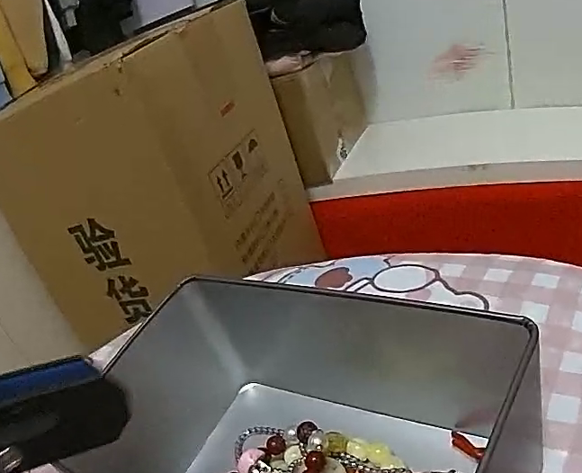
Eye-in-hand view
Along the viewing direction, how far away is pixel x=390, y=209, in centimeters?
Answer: 107.9 cm
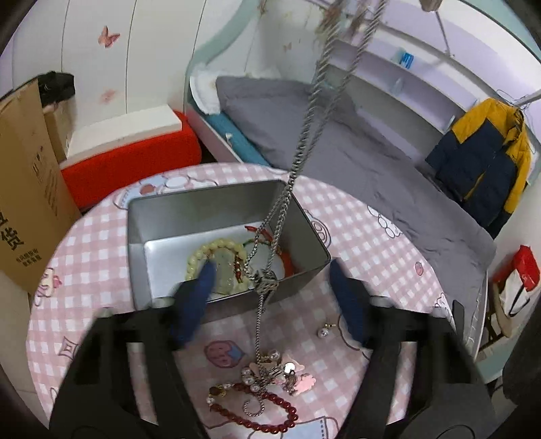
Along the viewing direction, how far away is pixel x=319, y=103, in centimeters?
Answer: 118.0 cm
